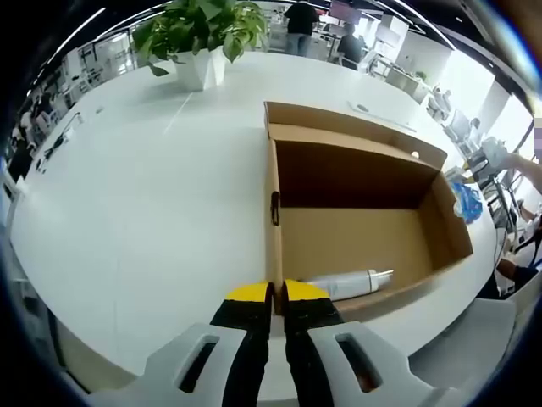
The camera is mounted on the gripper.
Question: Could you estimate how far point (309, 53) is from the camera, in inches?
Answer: 80.4 inches

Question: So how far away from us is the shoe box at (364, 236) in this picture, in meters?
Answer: 0.224 meters

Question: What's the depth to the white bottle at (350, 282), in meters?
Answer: 0.164 meters

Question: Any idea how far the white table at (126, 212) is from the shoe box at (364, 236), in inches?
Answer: 13.7 inches

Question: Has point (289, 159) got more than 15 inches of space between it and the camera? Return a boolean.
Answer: False

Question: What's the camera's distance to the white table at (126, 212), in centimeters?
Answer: 19.6 centimeters

